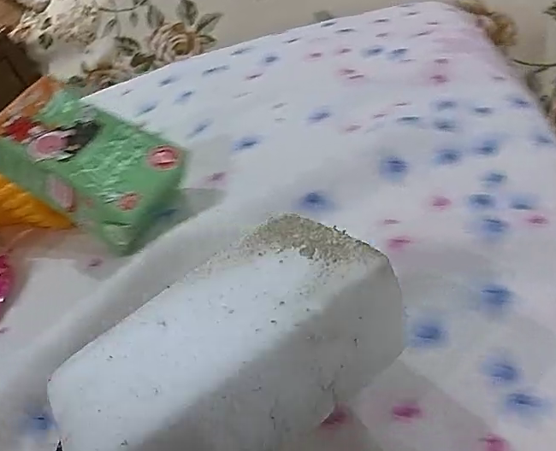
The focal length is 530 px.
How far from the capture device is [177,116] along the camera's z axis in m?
0.317

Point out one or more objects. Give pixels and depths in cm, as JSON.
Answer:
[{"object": "white foam block", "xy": [228, 364], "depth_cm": 9.6}]

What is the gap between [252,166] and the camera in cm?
24.2

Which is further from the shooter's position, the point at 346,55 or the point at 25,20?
the point at 25,20

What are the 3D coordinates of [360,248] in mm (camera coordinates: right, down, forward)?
(18, 4, 111)

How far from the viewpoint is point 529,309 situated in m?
0.146

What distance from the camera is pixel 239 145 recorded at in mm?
263

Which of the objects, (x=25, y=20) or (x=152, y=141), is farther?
(x=25, y=20)

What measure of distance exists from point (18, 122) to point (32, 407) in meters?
0.125

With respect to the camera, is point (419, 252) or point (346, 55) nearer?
point (419, 252)

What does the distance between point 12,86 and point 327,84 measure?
1241 millimetres

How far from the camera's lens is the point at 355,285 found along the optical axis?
104 millimetres

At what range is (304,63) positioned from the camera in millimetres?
318

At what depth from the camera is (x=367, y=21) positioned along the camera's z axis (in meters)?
0.347

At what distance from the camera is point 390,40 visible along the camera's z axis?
1.014ft

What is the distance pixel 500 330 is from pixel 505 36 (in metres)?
0.705

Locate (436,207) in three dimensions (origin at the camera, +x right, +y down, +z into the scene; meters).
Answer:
(0.059, -0.008, 0.190)

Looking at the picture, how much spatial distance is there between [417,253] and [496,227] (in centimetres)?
3.1
